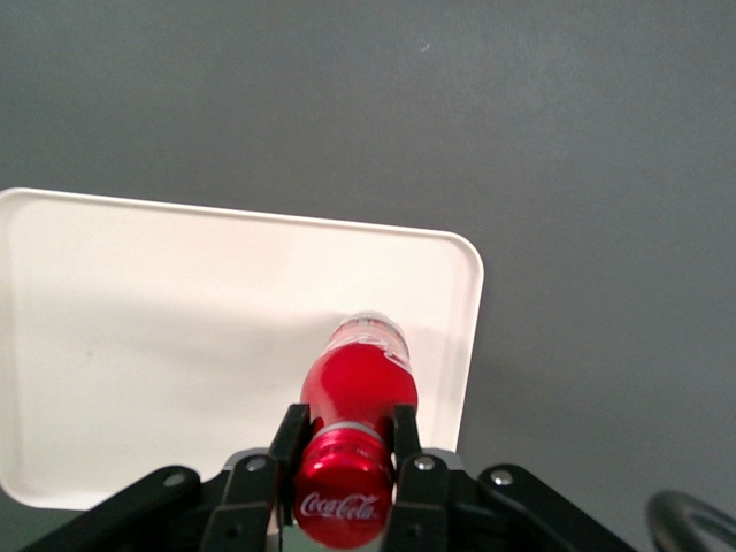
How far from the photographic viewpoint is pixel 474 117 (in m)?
0.33

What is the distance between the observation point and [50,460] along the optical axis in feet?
1.17

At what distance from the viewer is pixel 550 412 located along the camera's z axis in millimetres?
379

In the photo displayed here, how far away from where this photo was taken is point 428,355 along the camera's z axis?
358 millimetres

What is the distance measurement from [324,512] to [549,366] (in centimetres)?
29.8

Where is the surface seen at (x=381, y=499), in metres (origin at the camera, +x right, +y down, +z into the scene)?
(0.002, 0.061, 0.121)

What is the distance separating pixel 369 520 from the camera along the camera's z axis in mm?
123

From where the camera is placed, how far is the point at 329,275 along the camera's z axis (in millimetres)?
344

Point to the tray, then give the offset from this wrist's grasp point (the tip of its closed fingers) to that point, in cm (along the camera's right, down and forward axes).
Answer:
(138, 344), offset (-17.3, 0.0, 18.9)

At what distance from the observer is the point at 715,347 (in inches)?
14.93

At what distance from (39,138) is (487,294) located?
35.4cm

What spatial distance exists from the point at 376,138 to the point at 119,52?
0.628 feet

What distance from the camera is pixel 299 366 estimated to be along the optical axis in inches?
13.97

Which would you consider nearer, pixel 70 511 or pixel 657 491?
pixel 70 511

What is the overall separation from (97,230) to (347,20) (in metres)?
0.24

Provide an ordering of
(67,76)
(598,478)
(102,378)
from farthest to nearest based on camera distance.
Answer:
(598,478) > (102,378) > (67,76)

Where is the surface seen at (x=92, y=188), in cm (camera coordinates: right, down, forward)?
(-20.8, -6.6, 32.5)

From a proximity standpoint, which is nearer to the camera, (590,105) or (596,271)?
(590,105)
